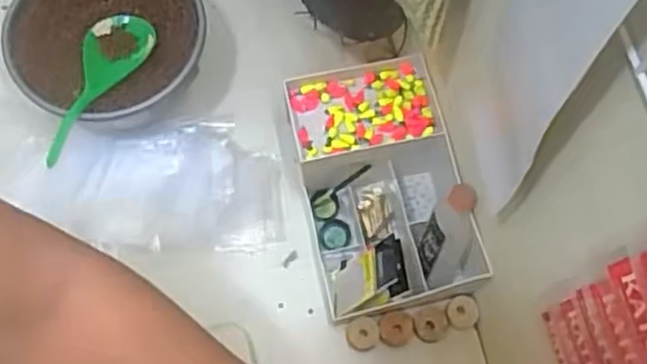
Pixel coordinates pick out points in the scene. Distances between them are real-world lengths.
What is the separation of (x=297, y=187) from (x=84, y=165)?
21.9 centimetres

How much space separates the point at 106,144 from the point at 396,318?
344 mm

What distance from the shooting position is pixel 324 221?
0.740 m

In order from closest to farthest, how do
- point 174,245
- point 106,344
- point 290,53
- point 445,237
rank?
point 106,344 < point 445,237 < point 174,245 < point 290,53

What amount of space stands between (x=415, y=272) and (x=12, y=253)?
0.390 metres

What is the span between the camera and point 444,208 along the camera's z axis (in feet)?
2.145

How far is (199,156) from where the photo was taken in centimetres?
74.6

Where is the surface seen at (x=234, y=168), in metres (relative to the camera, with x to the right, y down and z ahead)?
(-0.094, -0.015, 0.746)

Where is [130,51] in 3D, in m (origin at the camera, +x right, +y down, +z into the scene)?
(-0.200, -0.135, 0.729)

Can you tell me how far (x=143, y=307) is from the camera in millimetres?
437

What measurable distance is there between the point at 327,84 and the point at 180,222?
20.8cm

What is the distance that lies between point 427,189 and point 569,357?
13.43 inches

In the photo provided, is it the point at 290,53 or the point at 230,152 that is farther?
the point at 290,53

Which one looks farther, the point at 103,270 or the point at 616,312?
the point at 103,270

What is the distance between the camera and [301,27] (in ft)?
2.841

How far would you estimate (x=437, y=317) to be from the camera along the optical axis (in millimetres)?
689

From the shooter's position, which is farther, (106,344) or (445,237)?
(445,237)

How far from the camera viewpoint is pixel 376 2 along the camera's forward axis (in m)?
0.788

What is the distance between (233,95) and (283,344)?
1.153 ft

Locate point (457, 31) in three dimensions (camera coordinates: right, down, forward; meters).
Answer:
(0.110, -0.124, 0.577)

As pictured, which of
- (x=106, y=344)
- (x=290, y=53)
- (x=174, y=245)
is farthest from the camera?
(x=290, y=53)

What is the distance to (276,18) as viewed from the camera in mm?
863

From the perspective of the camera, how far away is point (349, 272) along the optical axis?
0.716 metres
